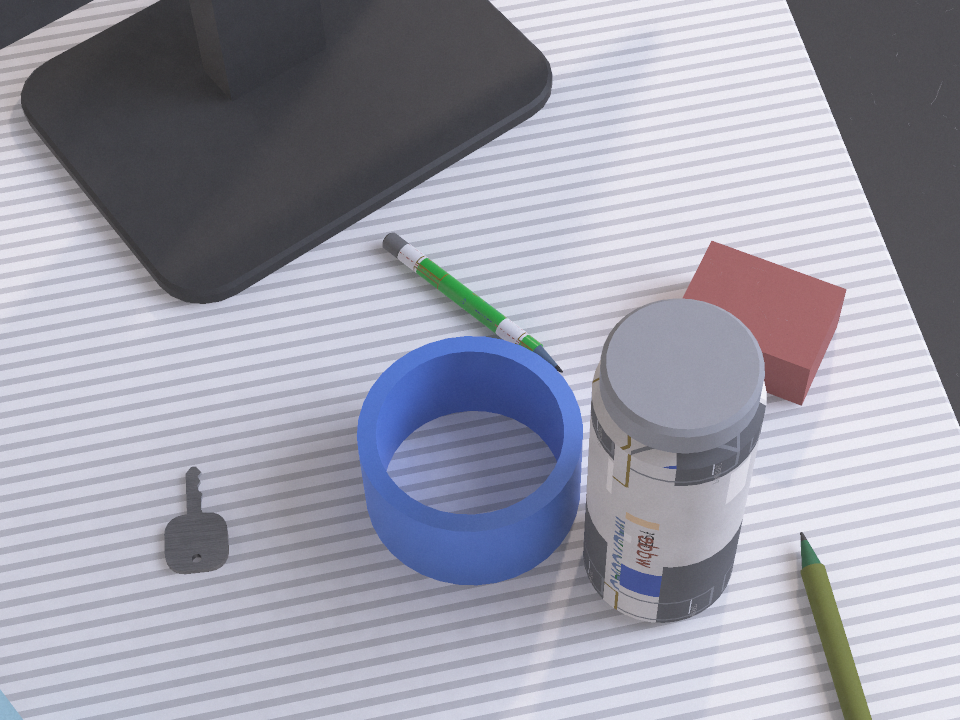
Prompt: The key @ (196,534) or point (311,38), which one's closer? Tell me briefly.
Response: Looking at point (311,38) and the key @ (196,534), what sits nearer the lens is the key @ (196,534).

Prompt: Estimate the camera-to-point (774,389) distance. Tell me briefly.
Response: The depth of point (774,389) is 32.2 in.

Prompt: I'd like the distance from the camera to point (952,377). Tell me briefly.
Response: From the viewpoint of this photo, point (952,377) is 68.2 in away.

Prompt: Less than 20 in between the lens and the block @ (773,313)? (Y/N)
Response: N.

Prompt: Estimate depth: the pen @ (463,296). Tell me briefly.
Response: Looking through the camera, the pen @ (463,296) is about 33.2 in away.

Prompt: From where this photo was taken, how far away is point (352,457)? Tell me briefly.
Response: Along the camera's viewing axis, point (352,457) is 31.9 in out.

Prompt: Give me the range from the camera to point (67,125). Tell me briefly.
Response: Seen from the camera, point (67,125) lies at a depth of 35.4 in.

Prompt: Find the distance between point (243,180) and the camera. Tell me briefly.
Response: Point (243,180) appears at a camera distance of 34.6 in.

